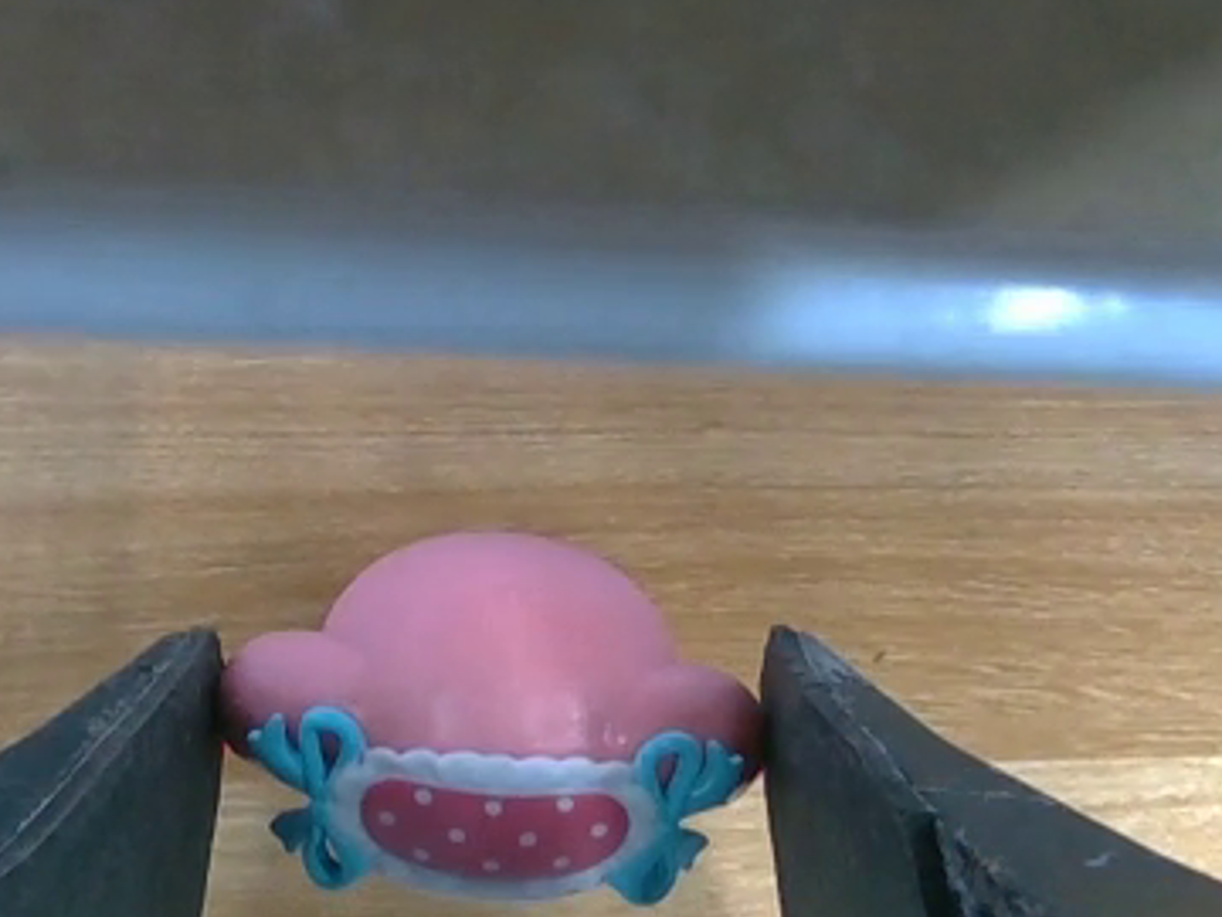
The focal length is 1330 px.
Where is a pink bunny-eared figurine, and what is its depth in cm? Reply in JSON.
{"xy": [490, 725], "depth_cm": 12.8}
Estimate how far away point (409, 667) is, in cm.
13.1
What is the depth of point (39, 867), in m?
0.088
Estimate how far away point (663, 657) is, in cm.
13.9
